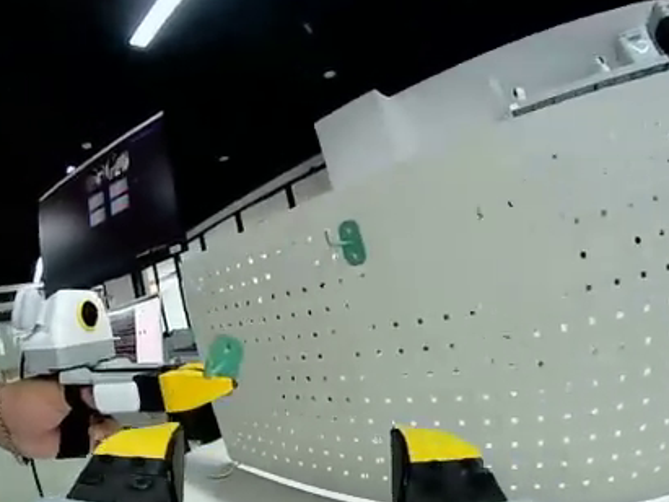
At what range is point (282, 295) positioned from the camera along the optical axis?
0.404 meters

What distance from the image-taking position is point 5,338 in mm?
2890

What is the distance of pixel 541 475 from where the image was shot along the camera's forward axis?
22.7 centimetres

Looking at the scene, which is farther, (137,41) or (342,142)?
(342,142)

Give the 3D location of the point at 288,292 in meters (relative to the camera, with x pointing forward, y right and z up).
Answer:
(0.400, -0.053, -0.049)

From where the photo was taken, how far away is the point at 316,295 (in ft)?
1.228

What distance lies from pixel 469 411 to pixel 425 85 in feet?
9.810

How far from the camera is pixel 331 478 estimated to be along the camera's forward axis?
37.5cm

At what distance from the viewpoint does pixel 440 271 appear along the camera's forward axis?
0.958 feet

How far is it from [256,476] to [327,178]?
3.597 m

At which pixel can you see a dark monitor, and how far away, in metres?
(111, 202), 0.723 metres

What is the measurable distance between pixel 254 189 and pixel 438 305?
441.1cm

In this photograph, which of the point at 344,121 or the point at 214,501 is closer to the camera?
the point at 214,501

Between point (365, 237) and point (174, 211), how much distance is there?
0.508 metres

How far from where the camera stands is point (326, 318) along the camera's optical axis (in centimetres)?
36.8

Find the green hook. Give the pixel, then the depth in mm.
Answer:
(223, 356), 218 mm

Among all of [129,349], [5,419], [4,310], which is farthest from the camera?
[4,310]

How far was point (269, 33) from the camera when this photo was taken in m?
2.167

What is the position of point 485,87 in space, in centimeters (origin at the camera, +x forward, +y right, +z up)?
(239.9, 127.5, 132.4)
